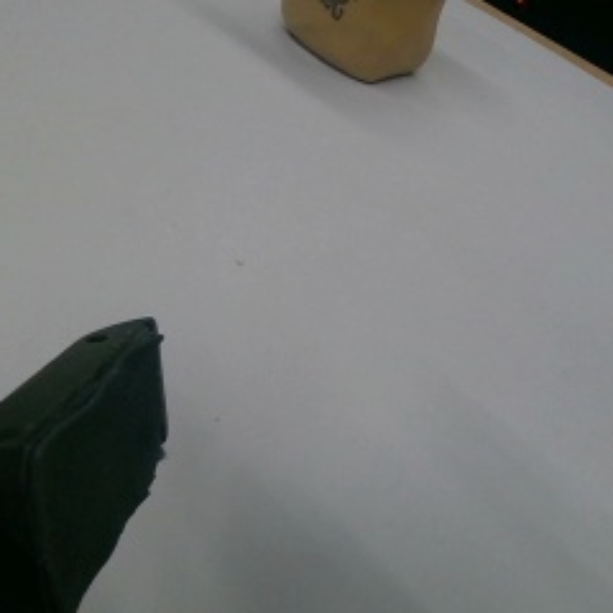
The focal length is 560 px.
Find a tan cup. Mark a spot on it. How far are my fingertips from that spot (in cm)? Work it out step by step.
Where the fingertips would meet: pixel (397, 338), depth ≈ 11.2 cm
Tan cup: pixel (363, 31), depth ≈ 27.3 cm
Ahead = object depth - fingertip depth = 27.3 - 11.2 = 16.1 cm
Right of the fingertips ≈ -0.4 cm
Down from the fingertips ≈ -14.2 cm
Straight-line distance = √(ahead² + right² + down²) = √(16.1² + (-0.4)² + (-14.2)²) = 21.5 cm
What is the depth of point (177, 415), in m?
0.138
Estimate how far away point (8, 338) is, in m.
0.139
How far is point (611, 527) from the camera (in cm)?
14.9
